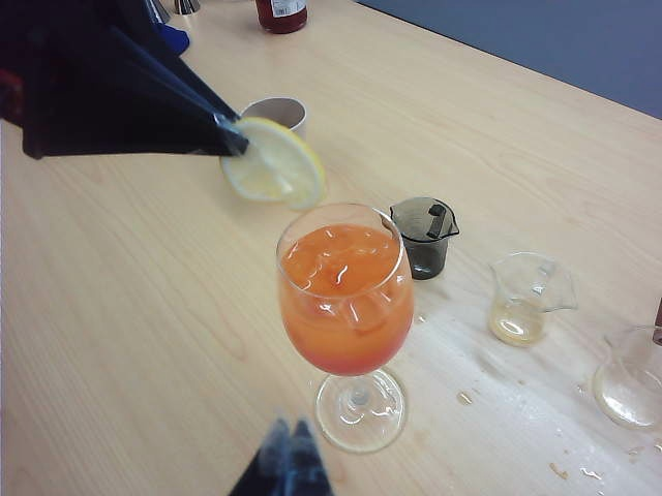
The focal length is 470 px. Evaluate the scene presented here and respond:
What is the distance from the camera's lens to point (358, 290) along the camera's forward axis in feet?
0.79

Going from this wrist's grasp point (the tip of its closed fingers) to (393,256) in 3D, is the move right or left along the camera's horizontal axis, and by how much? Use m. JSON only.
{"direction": "right", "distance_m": 0.039}

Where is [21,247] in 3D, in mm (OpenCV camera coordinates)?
(-366, 1, 547)

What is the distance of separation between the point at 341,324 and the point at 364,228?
59 millimetres

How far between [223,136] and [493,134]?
0.48 m

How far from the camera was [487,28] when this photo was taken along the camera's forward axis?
2.378 feet

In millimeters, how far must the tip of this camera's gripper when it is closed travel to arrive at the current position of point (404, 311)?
153

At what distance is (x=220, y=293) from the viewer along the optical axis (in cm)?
47.6

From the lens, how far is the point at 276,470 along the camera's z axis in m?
0.08

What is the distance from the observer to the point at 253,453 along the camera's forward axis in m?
0.37

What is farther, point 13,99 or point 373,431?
point 373,431

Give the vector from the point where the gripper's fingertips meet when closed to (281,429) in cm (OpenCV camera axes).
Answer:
(-3.5, 11.0, 28.5)

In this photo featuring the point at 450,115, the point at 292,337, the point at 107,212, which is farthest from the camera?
the point at 450,115

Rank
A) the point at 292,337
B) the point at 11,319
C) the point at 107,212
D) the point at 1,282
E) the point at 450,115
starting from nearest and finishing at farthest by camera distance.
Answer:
the point at 292,337, the point at 11,319, the point at 1,282, the point at 107,212, the point at 450,115

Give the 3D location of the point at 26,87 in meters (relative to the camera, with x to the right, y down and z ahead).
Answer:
(-0.109, -0.056, 0.165)

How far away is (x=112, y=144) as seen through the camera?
0.648ft

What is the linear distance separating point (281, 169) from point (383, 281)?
73 mm

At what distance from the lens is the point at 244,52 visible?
2.672 feet

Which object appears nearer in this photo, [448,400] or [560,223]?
[448,400]

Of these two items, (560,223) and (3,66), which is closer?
(3,66)

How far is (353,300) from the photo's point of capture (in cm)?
22.7

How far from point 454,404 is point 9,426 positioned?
0.38m

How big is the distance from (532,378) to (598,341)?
0.07 m

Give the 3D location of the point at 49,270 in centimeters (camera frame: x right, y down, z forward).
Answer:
(-31.6, 2.6, 51.9)

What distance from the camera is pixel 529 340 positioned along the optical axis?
16.17 inches

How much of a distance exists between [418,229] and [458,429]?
196 millimetres

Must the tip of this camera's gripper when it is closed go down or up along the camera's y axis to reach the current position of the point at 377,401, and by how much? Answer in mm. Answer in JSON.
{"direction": "down", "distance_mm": 90}
